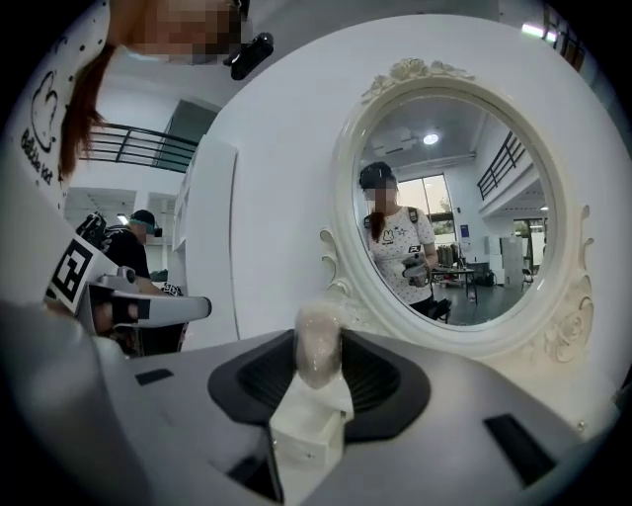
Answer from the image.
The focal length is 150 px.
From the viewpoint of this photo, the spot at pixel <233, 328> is 76.4 cm away.
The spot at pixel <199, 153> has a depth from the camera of 63.7 cm.
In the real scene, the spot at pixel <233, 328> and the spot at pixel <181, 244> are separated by 61.8 cm, point to point.
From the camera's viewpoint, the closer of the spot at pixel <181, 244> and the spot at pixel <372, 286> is the spot at pixel <372, 286>.
